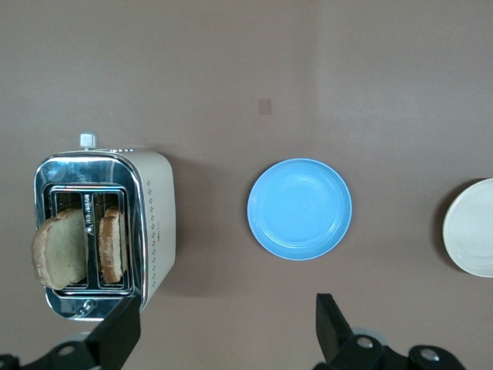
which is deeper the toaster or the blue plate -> the blue plate
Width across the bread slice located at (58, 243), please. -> 7 cm
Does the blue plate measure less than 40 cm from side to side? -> yes
